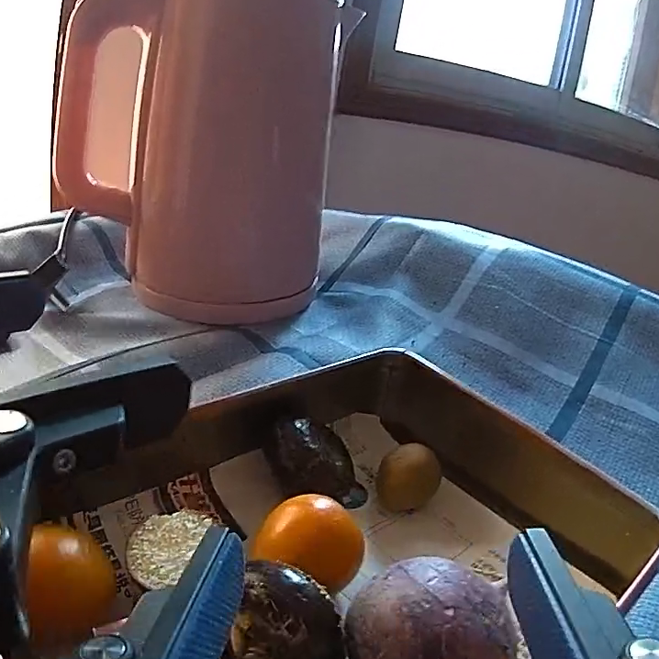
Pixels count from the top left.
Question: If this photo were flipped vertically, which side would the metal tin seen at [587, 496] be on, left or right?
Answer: Right

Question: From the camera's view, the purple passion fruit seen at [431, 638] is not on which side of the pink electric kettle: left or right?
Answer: Left

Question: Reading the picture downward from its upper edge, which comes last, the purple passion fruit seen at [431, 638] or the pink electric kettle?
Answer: The purple passion fruit

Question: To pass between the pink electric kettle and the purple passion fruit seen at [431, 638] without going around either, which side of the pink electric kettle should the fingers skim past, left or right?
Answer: Right

